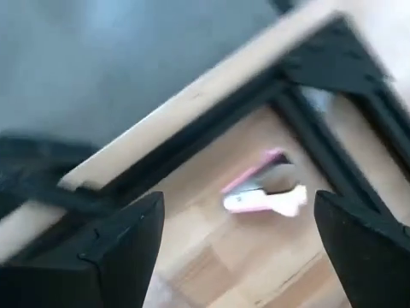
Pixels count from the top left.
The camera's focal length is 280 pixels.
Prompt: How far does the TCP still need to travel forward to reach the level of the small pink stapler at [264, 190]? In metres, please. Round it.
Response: 0.08 metres

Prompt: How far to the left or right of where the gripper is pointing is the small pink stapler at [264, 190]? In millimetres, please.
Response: right by 23 millimetres

